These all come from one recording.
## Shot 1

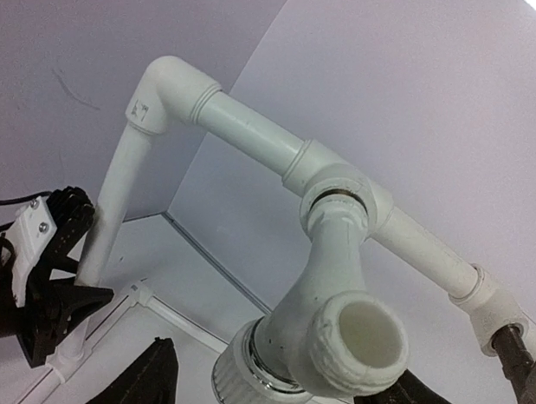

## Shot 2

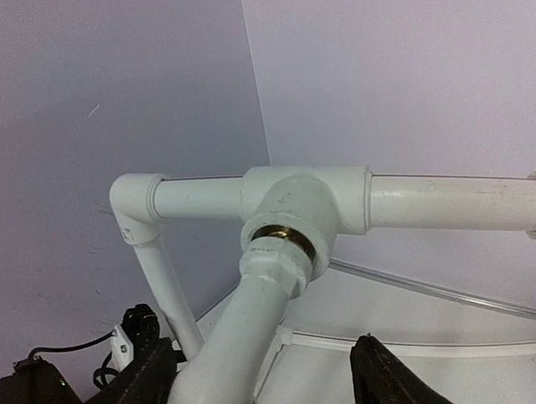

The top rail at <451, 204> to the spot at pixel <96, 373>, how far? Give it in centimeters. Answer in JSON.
{"value_cm": 29.6}

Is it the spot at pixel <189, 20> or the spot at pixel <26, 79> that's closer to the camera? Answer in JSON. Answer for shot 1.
{"value": "spot at pixel <26, 79>"}

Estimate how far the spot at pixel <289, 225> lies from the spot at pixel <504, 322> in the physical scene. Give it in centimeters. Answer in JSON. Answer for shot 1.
{"value_cm": 51.1}

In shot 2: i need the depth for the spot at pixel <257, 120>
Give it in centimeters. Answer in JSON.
{"value_cm": 67.0}

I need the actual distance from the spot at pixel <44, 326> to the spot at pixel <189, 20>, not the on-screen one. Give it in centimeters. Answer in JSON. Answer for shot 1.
{"value_cm": 48.0}

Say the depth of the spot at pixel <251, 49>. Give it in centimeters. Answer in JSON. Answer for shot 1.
{"value_cm": 61.1}

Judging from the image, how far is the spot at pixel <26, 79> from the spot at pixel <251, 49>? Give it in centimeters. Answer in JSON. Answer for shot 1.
{"value_cm": 47.2}

